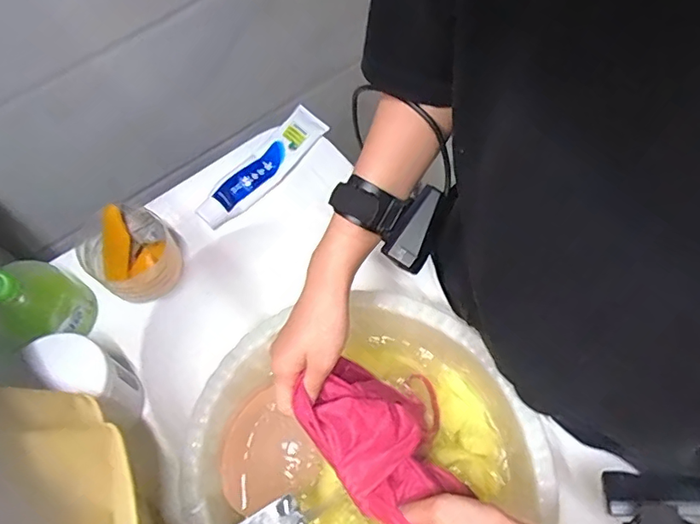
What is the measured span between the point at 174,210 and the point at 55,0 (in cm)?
31.0

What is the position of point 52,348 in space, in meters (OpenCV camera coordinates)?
(-0.274, 0.081, 0.516)

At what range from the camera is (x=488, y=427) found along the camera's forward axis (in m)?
0.57

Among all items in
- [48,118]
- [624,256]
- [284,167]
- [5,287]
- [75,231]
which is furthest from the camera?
[75,231]

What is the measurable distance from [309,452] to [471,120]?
414 millimetres

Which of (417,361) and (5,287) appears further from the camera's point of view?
(417,361)

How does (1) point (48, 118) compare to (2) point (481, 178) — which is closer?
(2) point (481, 178)

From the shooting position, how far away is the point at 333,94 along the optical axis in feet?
3.80

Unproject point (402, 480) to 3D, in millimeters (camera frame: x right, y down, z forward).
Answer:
(45, 180, 432)

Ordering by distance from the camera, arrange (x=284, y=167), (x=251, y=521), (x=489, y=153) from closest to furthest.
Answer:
(x=489, y=153) → (x=251, y=521) → (x=284, y=167)

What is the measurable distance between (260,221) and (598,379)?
19.24 inches

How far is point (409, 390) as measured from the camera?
23.80 inches

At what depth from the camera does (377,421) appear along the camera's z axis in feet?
1.46

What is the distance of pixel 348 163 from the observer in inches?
28.63

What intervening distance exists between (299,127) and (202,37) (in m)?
0.32

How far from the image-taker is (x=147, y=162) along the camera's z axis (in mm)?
987

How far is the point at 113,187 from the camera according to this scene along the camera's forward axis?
98.9 centimetres

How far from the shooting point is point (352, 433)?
45.1 cm

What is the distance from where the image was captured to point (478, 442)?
1.850ft

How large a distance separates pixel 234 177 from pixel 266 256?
0.11 meters

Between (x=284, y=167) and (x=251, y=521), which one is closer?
(x=251, y=521)

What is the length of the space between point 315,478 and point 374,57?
0.43 meters

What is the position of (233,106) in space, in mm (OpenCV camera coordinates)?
(-220, -299, 1029)
